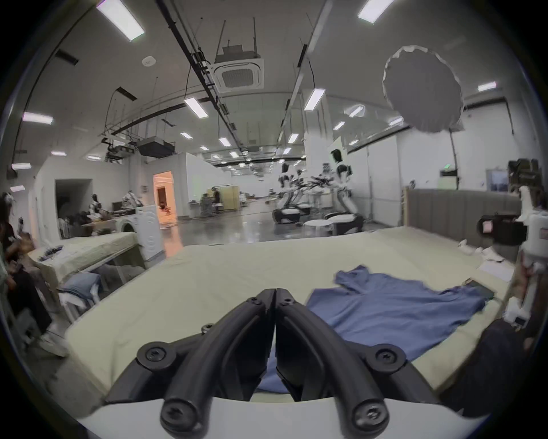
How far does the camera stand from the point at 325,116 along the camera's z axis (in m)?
5.683

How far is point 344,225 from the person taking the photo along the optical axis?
103.13 inches

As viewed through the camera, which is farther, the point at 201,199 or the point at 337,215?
the point at 201,199

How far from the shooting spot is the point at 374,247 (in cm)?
86.3

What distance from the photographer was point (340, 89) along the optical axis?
4.974 meters

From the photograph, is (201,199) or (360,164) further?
(201,199)

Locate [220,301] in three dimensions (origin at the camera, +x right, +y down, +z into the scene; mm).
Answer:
(-189, 283, 502)

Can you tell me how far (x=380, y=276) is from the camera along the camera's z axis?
0.520 m

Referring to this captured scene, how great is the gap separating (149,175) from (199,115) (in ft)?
14.810

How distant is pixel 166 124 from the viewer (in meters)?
6.331

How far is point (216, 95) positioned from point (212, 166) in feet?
15.622

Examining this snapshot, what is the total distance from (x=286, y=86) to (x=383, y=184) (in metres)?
5.328

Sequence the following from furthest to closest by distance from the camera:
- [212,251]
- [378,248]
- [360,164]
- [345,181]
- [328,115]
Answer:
[328,115], [360,164], [345,181], [212,251], [378,248]

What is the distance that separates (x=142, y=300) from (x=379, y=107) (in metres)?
10.139

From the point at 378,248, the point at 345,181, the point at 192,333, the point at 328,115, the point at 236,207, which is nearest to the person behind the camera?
the point at 192,333

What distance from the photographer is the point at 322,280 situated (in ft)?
1.932

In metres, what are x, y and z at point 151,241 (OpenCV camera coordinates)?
(-1.994, 0.348, 2.146)

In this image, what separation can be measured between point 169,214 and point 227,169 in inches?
149.58

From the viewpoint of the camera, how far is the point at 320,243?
1.068m

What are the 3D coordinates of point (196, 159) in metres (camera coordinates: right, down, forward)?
(-3.956, -3.073, 7.290)

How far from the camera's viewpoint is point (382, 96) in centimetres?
485.6

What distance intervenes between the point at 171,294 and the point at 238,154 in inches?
345.82

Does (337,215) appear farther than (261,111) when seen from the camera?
No
